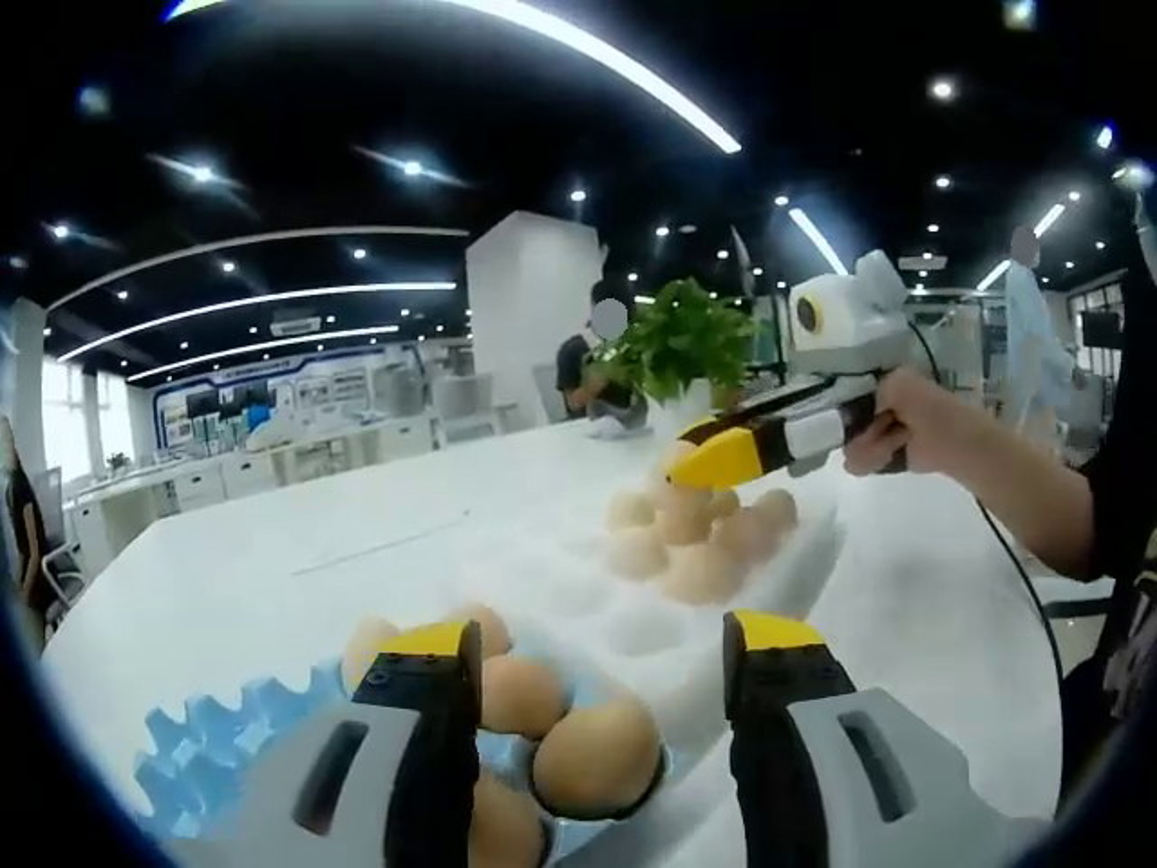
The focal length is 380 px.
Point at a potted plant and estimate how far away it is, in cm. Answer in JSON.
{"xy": [684, 348], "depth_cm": 69.8}
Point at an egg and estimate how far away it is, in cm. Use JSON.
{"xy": [597, 764], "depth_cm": 8.4}
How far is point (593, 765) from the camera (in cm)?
8.4
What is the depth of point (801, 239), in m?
3.954
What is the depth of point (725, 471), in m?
0.192
